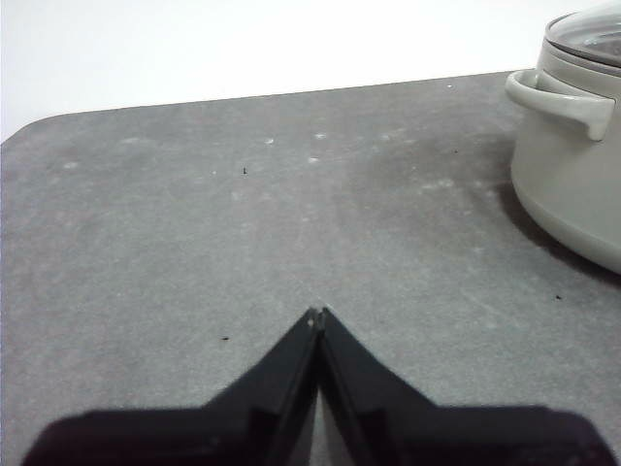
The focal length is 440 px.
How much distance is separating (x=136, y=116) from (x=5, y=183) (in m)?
0.227

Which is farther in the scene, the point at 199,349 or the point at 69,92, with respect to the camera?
the point at 69,92

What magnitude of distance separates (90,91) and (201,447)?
775 mm

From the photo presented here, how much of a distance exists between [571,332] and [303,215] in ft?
0.740

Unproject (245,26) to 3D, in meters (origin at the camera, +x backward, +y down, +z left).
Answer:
(-0.665, -0.311, 0.108)

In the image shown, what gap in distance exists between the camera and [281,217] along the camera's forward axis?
0.396m

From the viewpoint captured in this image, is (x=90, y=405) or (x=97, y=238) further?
(x=97, y=238)

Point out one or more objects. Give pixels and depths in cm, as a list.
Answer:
- pot (573,175): 28.2 cm

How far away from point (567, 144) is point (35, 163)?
1.859ft

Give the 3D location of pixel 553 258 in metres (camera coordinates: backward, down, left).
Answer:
(-0.325, 0.018, -0.173)

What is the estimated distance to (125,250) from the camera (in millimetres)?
369

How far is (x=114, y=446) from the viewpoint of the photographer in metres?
0.052

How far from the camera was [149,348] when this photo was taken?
279 millimetres

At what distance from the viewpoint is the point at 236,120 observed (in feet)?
2.043

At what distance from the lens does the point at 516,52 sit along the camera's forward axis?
2.357ft

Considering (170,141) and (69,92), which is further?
(69,92)

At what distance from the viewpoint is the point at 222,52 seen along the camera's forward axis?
26.89 inches

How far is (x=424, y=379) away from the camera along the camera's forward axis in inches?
9.70
